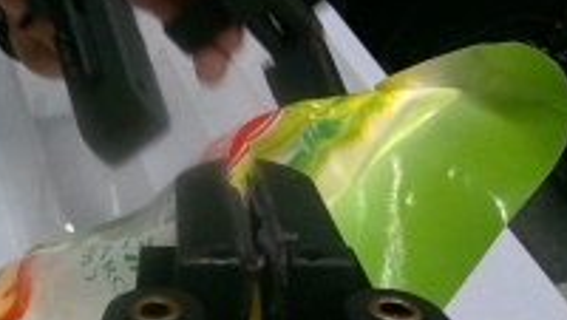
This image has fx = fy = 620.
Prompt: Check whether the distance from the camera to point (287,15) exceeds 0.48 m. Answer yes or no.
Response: No

